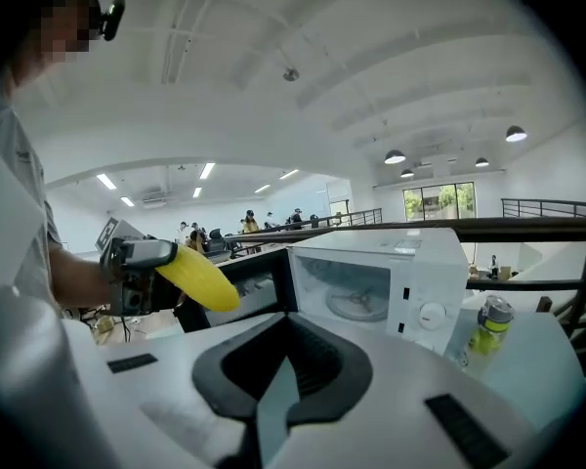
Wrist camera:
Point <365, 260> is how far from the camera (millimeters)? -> Depth: 264 mm.
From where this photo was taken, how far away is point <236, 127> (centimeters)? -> I'd say 199.6 cm.
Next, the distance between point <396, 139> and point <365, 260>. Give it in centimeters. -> 591.4 cm or so.
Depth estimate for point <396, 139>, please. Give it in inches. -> Somewhere near 153.9 in.
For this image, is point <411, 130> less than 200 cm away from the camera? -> No.
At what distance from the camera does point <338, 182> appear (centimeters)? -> It's roughly 511.2 cm from the lens.
